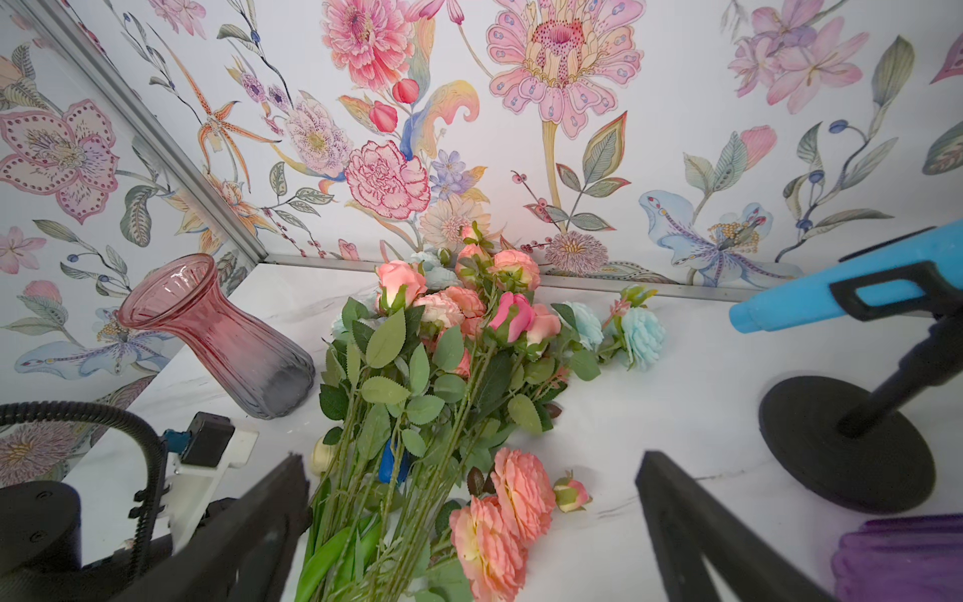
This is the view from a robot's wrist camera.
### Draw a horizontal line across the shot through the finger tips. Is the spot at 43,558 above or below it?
Below.

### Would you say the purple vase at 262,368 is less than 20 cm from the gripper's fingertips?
No.

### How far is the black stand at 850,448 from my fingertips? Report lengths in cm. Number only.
39.6

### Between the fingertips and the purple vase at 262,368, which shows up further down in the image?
The fingertips.

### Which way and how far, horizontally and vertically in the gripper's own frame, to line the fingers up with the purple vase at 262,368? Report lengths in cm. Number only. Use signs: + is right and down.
[-26.7, 18.8]

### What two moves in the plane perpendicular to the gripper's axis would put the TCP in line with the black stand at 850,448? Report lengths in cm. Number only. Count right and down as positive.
[33.2, 16.1]

